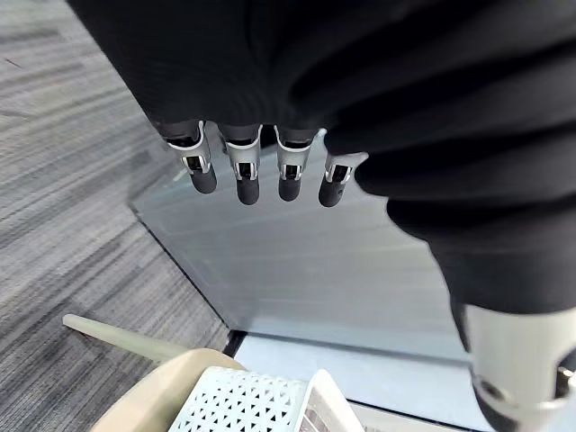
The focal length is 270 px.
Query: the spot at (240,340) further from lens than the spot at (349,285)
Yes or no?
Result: Yes
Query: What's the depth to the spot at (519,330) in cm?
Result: 8.2
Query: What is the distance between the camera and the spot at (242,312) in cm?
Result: 82.4
